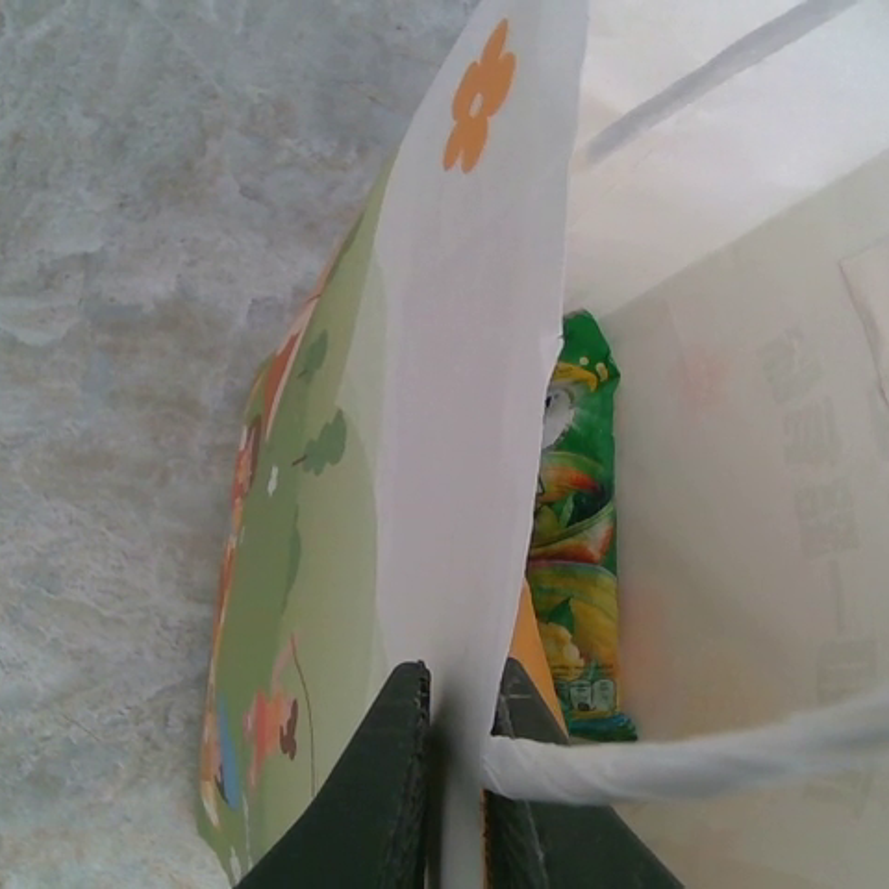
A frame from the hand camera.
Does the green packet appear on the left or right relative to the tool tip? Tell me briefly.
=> Should be right.
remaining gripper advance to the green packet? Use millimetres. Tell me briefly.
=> Approx. 155 millimeters.
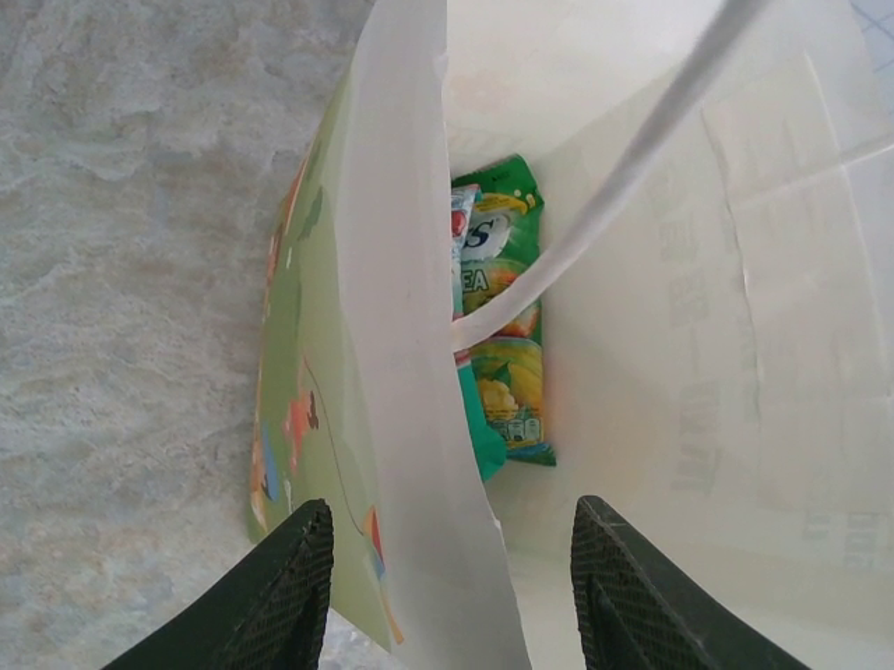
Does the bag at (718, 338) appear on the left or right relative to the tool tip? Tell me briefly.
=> Should be right.
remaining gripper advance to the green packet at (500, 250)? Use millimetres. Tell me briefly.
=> Approx. 211 millimeters.
